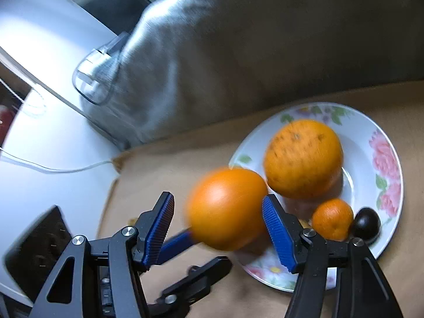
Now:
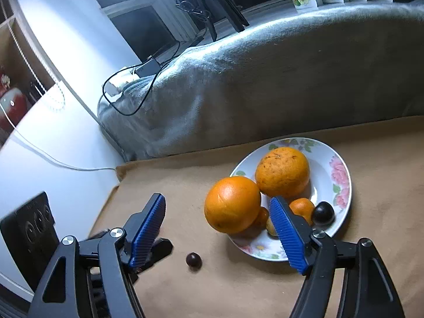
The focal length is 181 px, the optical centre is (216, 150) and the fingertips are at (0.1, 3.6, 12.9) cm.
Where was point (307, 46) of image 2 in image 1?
out of view
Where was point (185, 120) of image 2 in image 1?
[165, 96]
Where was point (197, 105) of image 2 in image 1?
[173, 74]
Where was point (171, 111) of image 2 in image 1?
[147, 88]
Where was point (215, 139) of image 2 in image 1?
[208, 114]
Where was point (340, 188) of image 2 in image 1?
[386, 183]
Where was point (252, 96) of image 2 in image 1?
[246, 48]
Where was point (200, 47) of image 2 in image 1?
out of view
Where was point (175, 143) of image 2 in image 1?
[161, 125]
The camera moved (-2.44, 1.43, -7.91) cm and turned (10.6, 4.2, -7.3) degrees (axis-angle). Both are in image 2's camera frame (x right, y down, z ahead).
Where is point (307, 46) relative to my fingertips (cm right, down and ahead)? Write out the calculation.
Match in image 1: out of view, so can't triangulate
Depth by eye ≈ 17.0 cm
Right of the camera ≈ 11.0 cm
Down from the camera ≈ -12.5 cm
From the fingertips = (right, down, depth) - fingertips = (11.0, -12.5, 17.0) - (0.1, 3.6, 12.9) = (10.9, -16.1, 4.1) cm
Between the fingers? no
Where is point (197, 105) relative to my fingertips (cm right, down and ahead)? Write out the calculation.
Match in image 1: (173, 74)
Lens distortion: small
With the camera's turn undone = (173, 74) rotated by (-10.6, -4.2, 7.3) degrees = (169, 105)
Parallax in x = 169 - 197 = -28 px
Pixels from centre = 169 - 216 = -47 px
Depth = (focal length · move right - pixels from centre · move ahead) / parallax = (181 · (-2.44) - (-47) · (-7.91)) / (-28) = (-441.64 - 371.77) / (-28) = -813.41 / (-28) = 29.1 cm
Right of the camera ≈ -3.1 cm
Down from the camera ≈ -7.6 cm
From the fingertips = (right, down, depth) - fingertips = (-3.1, -7.6, 29.1) - (0.1, 3.6, 12.9) = (-3.2, -11.2, 16.2) cm
Between the fingers? no
